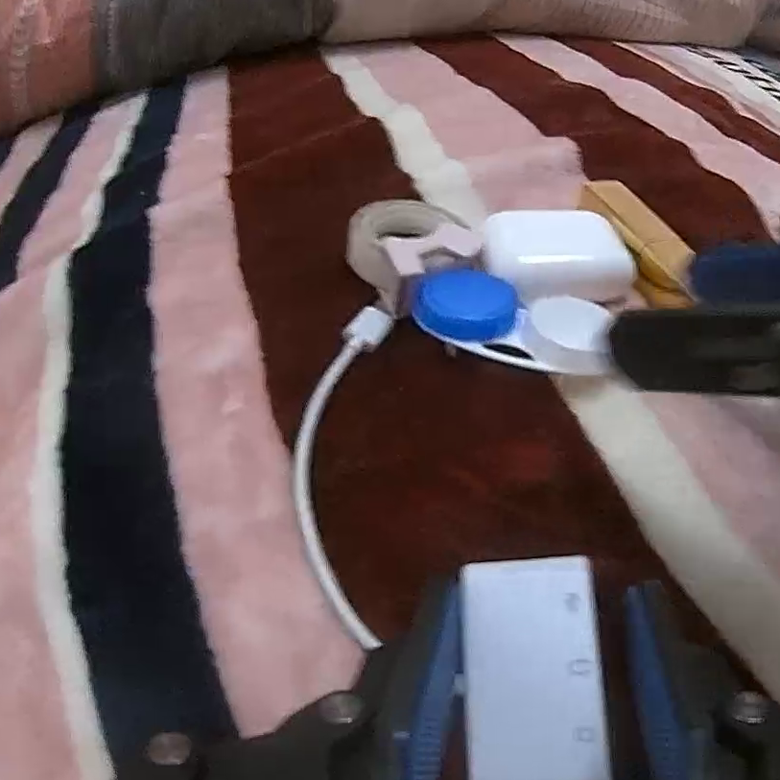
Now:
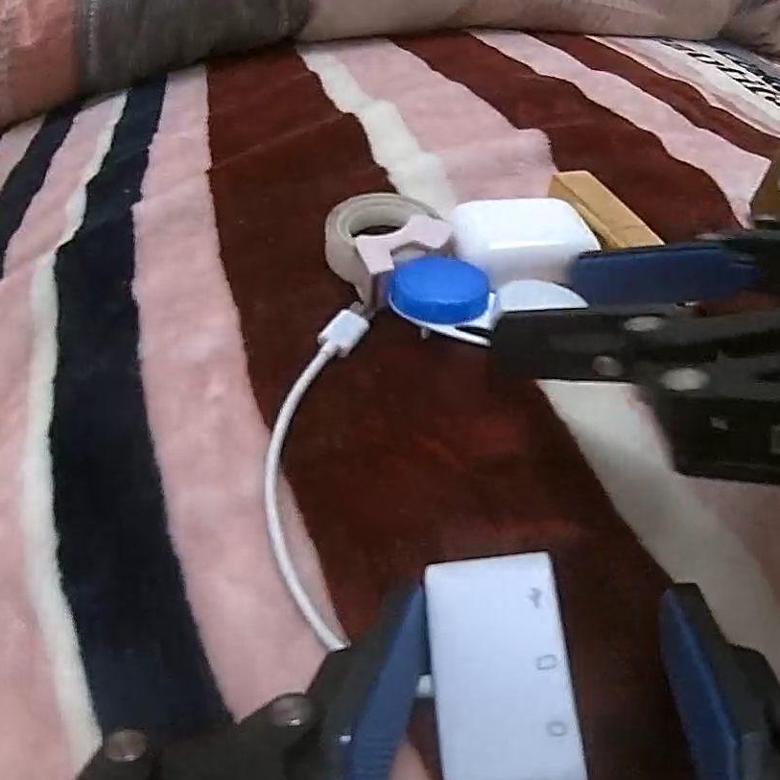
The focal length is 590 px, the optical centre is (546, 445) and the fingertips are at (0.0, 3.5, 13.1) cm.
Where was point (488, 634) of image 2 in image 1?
[523, 635]
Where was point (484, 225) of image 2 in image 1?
[513, 238]
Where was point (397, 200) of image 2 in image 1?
[424, 207]
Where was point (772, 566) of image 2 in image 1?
out of view
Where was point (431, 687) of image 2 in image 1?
[463, 686]
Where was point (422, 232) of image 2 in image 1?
[451, 239]
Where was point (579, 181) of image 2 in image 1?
[610, 191]
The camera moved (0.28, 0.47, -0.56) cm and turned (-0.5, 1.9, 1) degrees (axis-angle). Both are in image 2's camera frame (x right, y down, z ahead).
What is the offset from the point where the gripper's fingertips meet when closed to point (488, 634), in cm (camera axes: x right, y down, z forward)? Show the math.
Same point in image 1: (523, 635)
Lens distortion: too large to triangulate
Depth by eye ~ 11.5 cm
Right of the camera = (x - centre x) * depth / focal length = (488 - 546) * 11.5 / 590 = -1.1 cm
Down from the camera = (y - centre y) * depth / focal length = (634 - 445) * 11.5 / 590 = 3.7 cm
Offset = (right, down, depth) - fingertips = (-1.1, 3.7, 11.5) - (0.0, 3.5, 13.1) = (-1.1, 0.2, -1.6) cm
Between the fingers? yes
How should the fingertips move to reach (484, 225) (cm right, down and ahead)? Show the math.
Same point in image 1: (513, 238)
Lens distortion: small
Corrected for the turn = (513, 238) rotated by (0.5, -1.9, -1) degrees = (490, 232)
Parallax in y = 232 - 225 = 7 px, too small to triangulate
Depth by eye ~ 19.4 cm
Right of the camera ~ -2.2 cm
Down from the camera ~ -7.6 cm
Offset = (right, down, depth) - fingertips = (-2.2, -7.6, 19.4) - (0.0, 3.5, 13.1) = (-2.2, -11.1, 6.3) cm
Between the fingers? no
